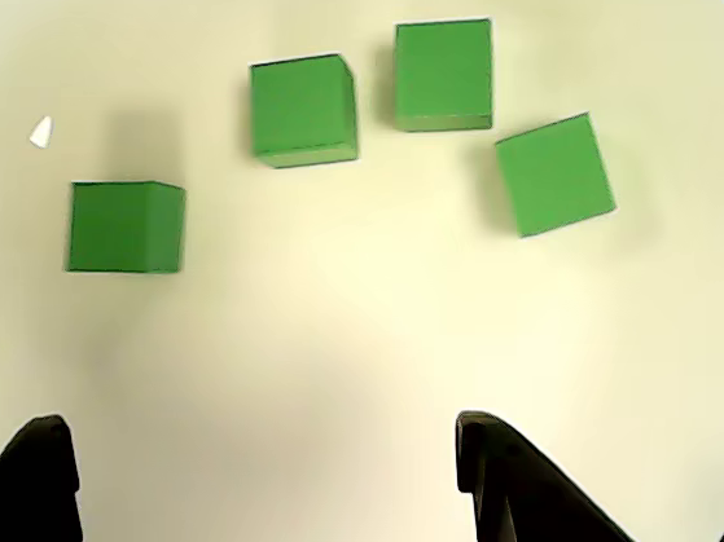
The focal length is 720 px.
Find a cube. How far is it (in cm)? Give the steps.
Position in the image: (126, 224)
Opposite edges: (125, 270), (127, 182)
Apparent span = sqrt((127 - 125)^2 + (270 - 182)^2) = 88 px
Physical span: about 2.2 cm
Distance from the camera = focal length * physical span / apparent span = 720 * 2.2 / 88 = 18.0 cm
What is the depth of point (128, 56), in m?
0.190
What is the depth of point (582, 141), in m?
0.161
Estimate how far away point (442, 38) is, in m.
0.162
